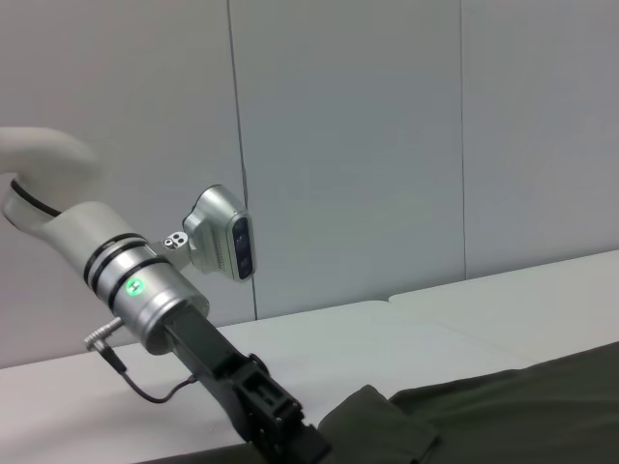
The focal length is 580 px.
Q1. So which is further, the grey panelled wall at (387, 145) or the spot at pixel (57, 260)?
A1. grey panelled wall at (387, 145)

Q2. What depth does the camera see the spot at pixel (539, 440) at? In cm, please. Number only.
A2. 48.4

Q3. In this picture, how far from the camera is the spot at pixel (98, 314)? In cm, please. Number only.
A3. 79.3

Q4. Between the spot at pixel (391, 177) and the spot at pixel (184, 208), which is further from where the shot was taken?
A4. spot at pixel (391, 177)

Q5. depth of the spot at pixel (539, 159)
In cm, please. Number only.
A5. 107.0

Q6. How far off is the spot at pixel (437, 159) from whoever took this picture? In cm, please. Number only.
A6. 98.3

